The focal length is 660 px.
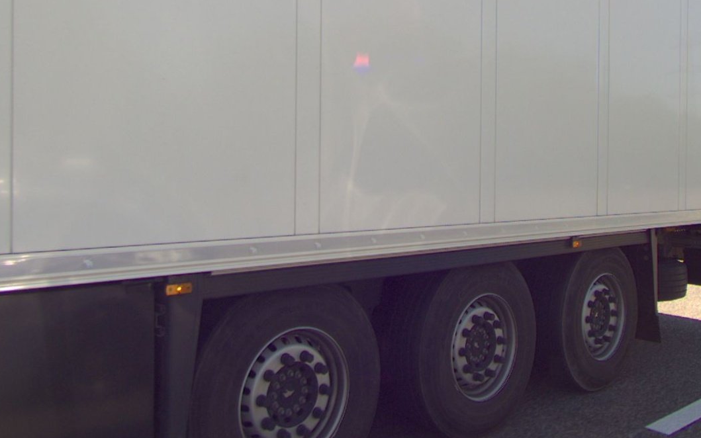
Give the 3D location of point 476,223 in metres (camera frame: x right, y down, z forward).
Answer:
(0.65, 0.02, 3.36)

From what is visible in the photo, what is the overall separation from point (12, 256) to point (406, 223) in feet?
5.67

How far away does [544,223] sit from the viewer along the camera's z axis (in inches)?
150

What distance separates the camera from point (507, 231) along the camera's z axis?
3.80m

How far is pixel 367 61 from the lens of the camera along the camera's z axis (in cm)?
301

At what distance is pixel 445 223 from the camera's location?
10.9ft

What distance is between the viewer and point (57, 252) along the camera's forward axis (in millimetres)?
2116

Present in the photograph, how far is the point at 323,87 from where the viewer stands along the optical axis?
282 cm

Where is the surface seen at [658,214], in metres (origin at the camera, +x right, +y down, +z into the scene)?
(2.26, -0.04, 4.77)

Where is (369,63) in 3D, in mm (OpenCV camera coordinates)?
(88, -700, 3025)

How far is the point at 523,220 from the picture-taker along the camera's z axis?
3613mm

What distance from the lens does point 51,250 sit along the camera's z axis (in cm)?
210

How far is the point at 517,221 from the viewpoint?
141 inches
